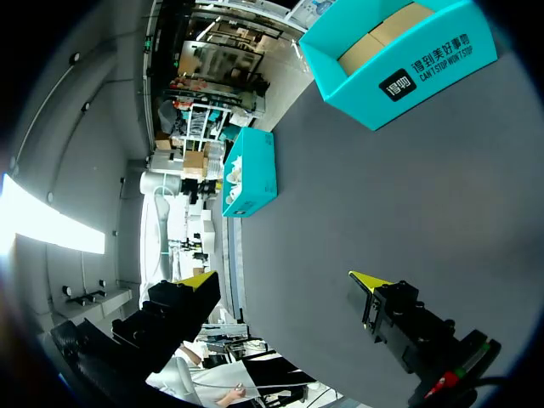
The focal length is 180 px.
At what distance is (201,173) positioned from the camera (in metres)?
2.831

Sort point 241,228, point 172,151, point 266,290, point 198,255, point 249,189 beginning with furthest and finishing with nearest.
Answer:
point 172,151 > point 198,255 > point 241,228 > point 266,290 > point 249,189

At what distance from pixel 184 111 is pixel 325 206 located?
3693 mm

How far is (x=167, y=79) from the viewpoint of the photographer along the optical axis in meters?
2.702

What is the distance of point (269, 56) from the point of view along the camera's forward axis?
127.75 inches

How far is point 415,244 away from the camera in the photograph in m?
0.232

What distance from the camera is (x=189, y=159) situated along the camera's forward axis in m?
2.627

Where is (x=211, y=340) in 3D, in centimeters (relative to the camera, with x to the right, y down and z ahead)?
(-100.3, 180.9, 182.4)

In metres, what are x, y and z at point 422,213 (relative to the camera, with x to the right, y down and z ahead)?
(0.224, 0.007, 0.225)

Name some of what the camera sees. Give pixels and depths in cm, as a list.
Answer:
- shoebox [251,174]: 62.7 cm

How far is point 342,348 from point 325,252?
26.0cm

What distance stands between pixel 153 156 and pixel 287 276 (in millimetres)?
5632

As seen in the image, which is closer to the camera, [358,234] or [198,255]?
[358,234]

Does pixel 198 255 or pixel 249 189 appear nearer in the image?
pixel 249 189

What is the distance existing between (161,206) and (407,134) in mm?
868

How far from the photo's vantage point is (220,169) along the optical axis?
283.9 centimetres

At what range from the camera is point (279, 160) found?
67.0 cm

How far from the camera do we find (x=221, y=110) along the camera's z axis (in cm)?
307.6
